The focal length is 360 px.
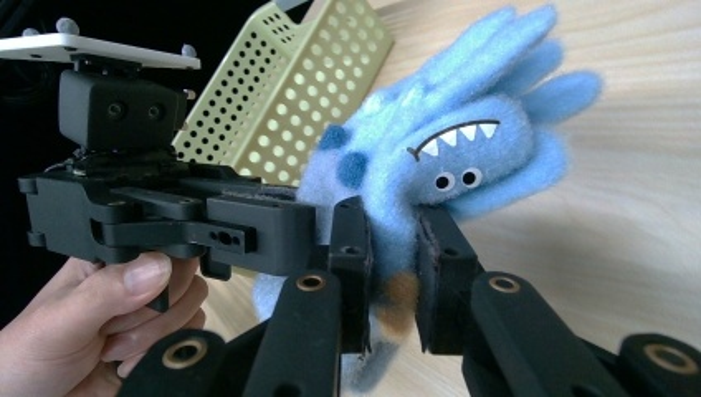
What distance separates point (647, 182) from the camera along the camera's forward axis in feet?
0.52

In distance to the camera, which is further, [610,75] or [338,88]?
[338,88]

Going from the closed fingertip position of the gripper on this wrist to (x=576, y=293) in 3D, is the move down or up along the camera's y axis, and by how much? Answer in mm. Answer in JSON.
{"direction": "down", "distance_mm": 36}

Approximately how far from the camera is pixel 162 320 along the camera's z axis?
17.8 centimetres

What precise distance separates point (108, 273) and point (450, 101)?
0.14m

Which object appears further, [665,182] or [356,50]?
[356,50]

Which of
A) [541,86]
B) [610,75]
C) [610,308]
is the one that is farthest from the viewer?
[610,75]

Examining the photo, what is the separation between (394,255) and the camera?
0.284 ft

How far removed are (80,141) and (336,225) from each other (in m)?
0.14

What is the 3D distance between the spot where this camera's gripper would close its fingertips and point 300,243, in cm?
2.8

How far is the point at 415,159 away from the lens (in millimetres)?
87

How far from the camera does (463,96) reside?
0.09 m

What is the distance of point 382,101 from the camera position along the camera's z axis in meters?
0.11

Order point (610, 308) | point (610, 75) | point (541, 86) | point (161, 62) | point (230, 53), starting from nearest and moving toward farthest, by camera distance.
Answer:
point (541, 86)
point (610, 308)
point (161, 62)
point (610, 75)
point (230, 53)

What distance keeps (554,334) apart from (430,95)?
61 mm

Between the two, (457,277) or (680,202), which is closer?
(457,277)

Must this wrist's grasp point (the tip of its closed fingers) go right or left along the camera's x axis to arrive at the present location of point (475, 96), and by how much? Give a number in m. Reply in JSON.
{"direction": "right", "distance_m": 0.022}

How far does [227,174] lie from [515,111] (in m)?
0.14

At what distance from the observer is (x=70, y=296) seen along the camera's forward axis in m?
0.14

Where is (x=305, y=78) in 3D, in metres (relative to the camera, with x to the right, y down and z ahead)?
(-0.037, -0.100, 0.299)

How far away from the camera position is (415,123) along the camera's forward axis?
0.09 metres

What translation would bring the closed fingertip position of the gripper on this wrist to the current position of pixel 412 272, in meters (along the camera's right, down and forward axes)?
(0.006, 0.011, -0.026)

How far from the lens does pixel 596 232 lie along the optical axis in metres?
0.17

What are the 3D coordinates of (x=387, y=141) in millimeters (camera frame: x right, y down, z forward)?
(10, -15, 94)

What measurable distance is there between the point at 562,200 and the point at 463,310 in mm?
141

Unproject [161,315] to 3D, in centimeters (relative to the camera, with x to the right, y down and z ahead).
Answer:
(-9.4, 5.8, 17.8)

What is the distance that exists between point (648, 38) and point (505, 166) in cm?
17.6
